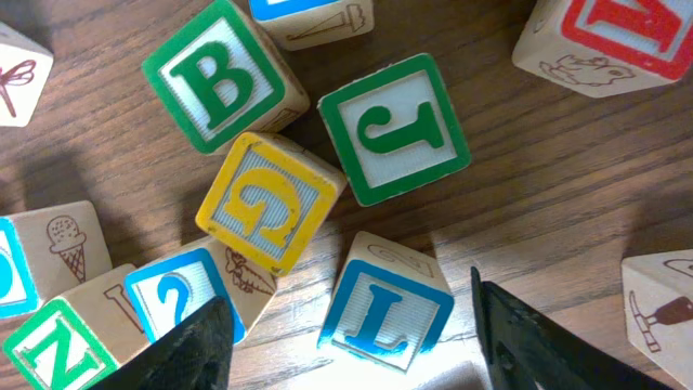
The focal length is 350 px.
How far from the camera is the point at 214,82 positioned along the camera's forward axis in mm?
90

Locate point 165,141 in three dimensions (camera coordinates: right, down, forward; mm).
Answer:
(-64, -19, 126)

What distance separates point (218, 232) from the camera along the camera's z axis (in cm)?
9.6

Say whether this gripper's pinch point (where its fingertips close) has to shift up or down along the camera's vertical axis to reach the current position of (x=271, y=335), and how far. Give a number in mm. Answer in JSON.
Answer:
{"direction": "down", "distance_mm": 18}

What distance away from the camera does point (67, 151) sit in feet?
0.428

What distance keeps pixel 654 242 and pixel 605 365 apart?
0.081 metres

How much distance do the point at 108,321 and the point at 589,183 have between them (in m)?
0.160

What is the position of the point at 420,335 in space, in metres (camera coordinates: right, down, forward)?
(0.021, 0.038, 0.094)

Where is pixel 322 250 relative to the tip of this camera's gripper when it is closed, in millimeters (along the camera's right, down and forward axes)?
(-7, -15, 30)

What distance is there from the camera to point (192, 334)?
0.074 metres

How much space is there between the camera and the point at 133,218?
5.16 inches

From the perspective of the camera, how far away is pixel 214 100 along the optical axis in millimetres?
91

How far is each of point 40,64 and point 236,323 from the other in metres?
0.114

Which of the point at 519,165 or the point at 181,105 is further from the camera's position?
the point at 519,165

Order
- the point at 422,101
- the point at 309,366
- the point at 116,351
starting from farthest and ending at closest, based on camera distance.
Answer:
the point at 309,366 → the point at 116,351 → the point at 422,101

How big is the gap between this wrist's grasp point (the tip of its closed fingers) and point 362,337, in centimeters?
0.7

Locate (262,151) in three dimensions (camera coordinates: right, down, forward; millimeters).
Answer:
(-21, -11, 91)

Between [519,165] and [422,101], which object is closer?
[422,101]

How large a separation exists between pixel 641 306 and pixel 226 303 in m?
0.124

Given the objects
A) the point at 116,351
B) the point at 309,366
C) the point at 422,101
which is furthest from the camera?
the point at 309,366

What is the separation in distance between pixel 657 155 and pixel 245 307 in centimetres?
13.5

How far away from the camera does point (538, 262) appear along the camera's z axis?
0.383 ft

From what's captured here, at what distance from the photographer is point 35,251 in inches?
4.21

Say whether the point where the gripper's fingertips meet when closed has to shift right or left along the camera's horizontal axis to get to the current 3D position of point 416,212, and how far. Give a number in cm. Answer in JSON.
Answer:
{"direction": "right", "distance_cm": 2.5}

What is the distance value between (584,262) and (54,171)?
7.58 inches

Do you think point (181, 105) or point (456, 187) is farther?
point (456, 187)

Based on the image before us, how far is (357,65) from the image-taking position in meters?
0.115
